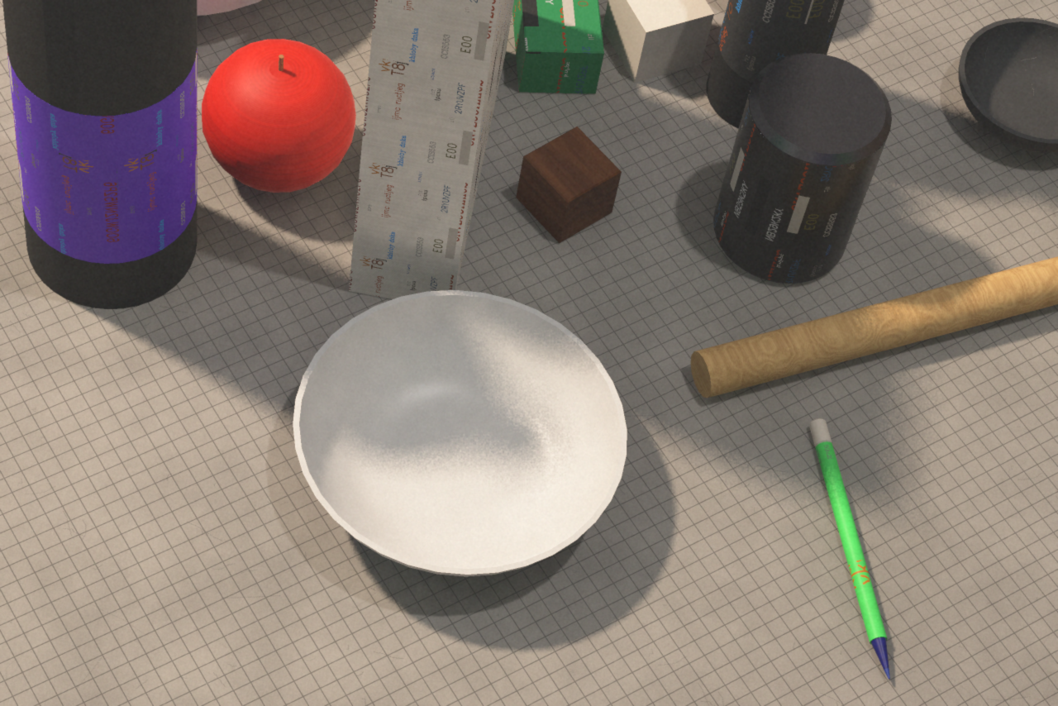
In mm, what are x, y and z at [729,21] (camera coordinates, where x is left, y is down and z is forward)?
(-109, -180, 1295)

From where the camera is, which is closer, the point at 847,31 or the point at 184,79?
the point at 184,79

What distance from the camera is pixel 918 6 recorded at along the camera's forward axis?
4.621 ft

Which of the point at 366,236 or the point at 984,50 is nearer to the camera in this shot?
the point at 366,236

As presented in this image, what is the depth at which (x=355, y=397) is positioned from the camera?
1.192 meters

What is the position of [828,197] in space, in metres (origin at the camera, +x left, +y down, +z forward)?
(-0.153, -0.080, 1.215)

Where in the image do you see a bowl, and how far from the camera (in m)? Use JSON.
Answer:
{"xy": [459, 432], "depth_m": 1.200}

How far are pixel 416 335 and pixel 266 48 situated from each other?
0.172 meters

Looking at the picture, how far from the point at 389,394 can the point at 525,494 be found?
0.087 m

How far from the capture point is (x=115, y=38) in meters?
1.053

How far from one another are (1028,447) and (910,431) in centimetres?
6.3

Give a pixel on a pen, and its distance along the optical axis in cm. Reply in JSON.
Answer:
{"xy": [850, 541], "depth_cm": 118.5}

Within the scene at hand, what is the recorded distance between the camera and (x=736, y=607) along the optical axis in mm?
1167

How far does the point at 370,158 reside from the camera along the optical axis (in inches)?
45.37

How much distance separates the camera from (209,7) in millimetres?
1289

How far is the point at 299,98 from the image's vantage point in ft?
4.009

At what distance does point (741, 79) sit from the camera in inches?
51.53

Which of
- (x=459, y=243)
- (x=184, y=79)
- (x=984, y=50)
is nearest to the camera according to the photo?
(x=184, y=79)

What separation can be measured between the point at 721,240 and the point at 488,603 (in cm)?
25.6
